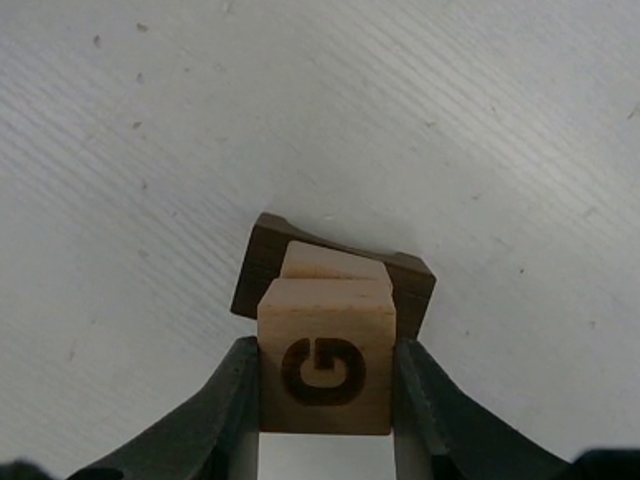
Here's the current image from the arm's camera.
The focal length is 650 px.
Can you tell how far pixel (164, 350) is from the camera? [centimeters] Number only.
22.2

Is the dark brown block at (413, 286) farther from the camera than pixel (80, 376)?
Nope

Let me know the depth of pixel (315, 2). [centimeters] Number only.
20.2

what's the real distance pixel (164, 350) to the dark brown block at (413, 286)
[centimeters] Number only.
9.0

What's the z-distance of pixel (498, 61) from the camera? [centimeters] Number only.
20.4

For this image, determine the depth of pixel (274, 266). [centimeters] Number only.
19.2

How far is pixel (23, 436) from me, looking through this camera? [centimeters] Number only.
22.8

